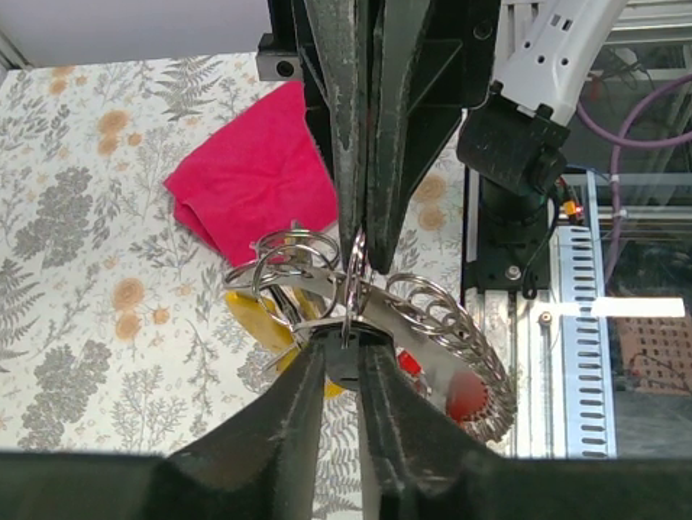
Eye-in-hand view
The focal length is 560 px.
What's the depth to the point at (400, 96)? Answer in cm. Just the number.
13.3

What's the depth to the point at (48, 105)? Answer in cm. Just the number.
82.5

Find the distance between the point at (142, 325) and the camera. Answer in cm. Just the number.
60.8

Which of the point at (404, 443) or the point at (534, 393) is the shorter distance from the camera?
point at (404, 443)

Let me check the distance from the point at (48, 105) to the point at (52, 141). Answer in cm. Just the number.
7.7

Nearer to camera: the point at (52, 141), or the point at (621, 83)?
point at (621, 83)

